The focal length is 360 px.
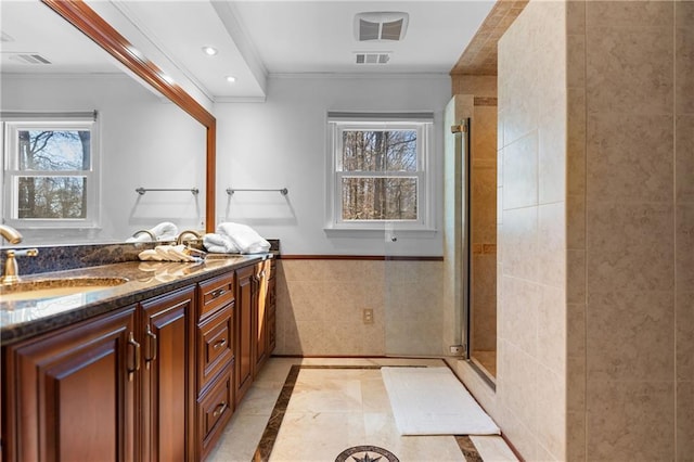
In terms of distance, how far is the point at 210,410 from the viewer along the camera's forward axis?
160cm

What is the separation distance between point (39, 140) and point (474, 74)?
2875mm

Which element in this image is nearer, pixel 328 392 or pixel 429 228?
pixel 328 392

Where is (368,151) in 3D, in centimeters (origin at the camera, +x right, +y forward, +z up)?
(17, 297, 65)

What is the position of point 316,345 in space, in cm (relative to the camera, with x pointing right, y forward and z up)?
(-25, 298, -94)

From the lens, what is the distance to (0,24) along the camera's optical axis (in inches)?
50.1

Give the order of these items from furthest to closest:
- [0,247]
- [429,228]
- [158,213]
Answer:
[429,228], [158,213], [0,247]

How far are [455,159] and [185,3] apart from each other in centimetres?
190

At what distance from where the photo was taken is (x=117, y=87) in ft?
6.05

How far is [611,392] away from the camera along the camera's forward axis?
1.33 metres

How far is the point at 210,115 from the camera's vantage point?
2949 millimetres

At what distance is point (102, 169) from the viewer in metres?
1.77

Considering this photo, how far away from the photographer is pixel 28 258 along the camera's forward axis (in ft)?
4.53

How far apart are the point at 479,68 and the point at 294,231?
197 cm

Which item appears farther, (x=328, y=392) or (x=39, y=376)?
(x=328, y=392)

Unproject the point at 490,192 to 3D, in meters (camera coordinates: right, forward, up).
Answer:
(1.12, 2.85, 0.30)

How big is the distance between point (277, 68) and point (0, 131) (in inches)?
79.3

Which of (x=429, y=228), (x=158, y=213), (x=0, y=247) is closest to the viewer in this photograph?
(x=0, y=247)

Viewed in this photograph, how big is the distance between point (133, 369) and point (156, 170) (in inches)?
61.5

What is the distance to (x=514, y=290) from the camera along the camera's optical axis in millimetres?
1719

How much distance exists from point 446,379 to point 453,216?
3.74 feet

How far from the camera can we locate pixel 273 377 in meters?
2.54

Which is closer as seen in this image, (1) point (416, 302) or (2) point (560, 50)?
(2) point (560, 50)
